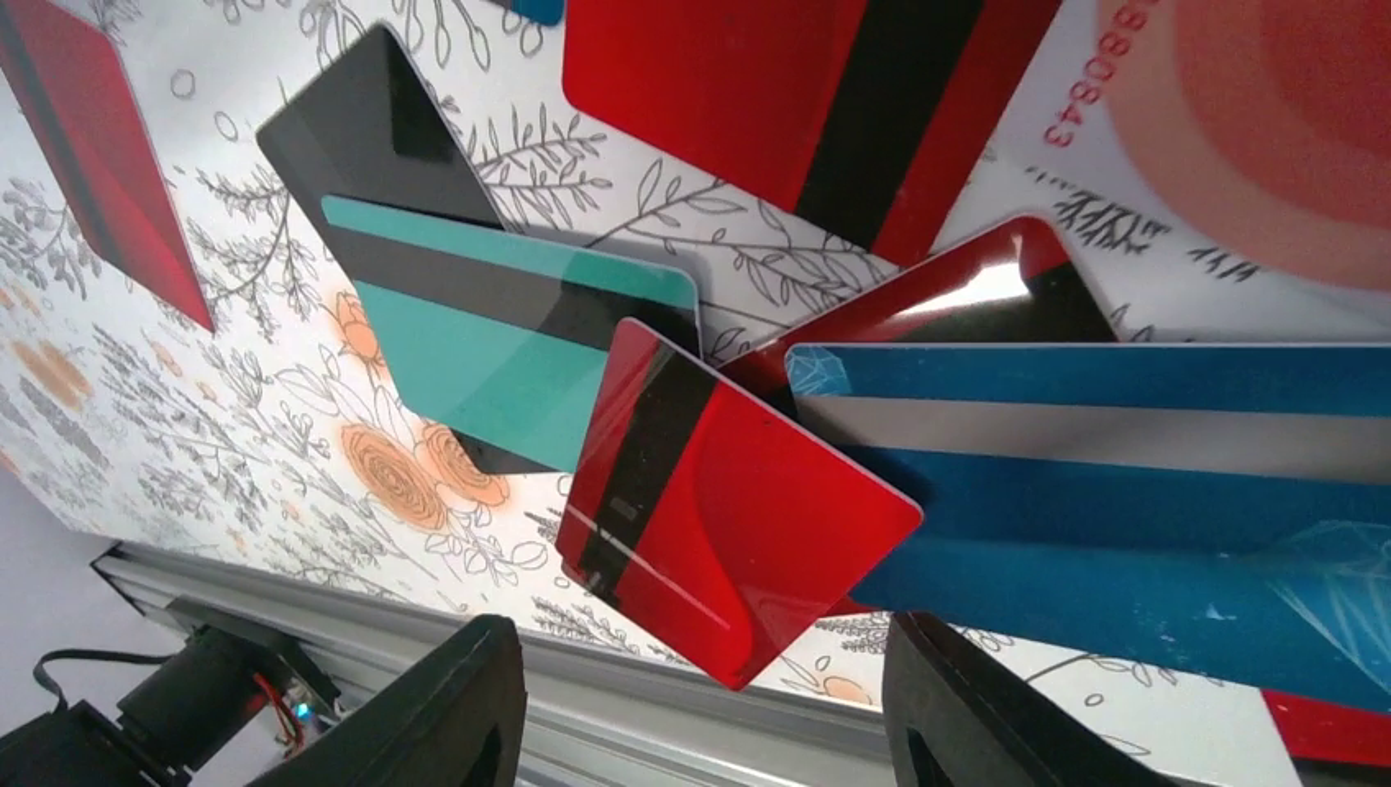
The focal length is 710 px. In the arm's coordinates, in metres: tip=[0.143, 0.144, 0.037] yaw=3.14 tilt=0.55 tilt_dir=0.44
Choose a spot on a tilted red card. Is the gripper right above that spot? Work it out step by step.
Tilted red card: pixel (722, 492)
Where the gripper would land: (800, 508)
Offset right in the picture ≈ -0.015 m
Offset up in the picture ≈ -0.003 m
Picture right, in the arm's axes = (cos(yaw), sin(yaw)) = (cos(3.14), sin(3.14)) = (-1.000, 0.002)
Picture up, in the arm's axes = (-sin(yaw), cos(yaw)) = (-0.002, -1.000)
Move = offset right × picture right + offset up × picture up = -0.015 × (-1.000, 0.002) + (-0.003) × (-0.002, -1.000) = (0.015, 0.003) m
New position = tip + move = (0.143, 0.144) + (0.015, 0.003) = (0.158, 0.147) m
Length of the move = √(0.015² + 0.003²) = 0.015 m
Lined up (within 0.02 m)? 0.015 < 0.02, so yes
